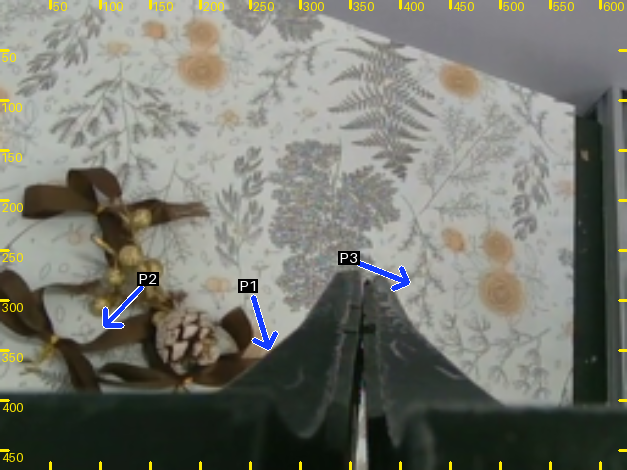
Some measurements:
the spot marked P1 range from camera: 100 millimetres
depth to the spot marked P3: 500 millimetres
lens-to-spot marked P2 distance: 435 millimetres
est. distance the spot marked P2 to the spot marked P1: 360 millimetres
